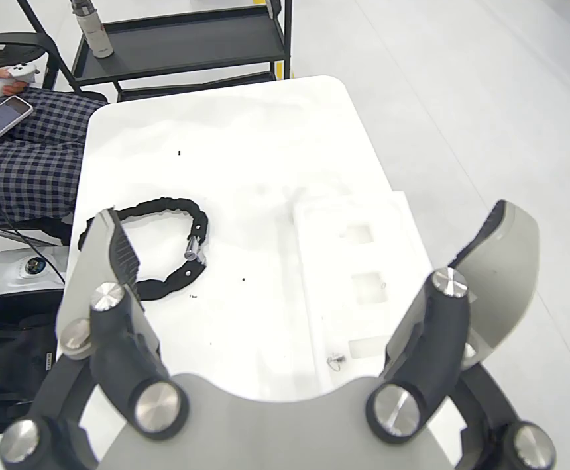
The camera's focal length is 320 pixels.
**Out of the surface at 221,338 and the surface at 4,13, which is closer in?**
surface at 221,338

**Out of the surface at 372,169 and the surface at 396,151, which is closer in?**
surface at 372,169

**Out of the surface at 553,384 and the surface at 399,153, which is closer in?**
surface at 553,384

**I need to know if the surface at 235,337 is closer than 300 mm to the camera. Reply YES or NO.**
NO.

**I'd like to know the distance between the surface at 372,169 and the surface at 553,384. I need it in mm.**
996

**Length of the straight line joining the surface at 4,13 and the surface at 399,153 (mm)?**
2650

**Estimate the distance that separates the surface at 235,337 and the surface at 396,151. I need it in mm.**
1158

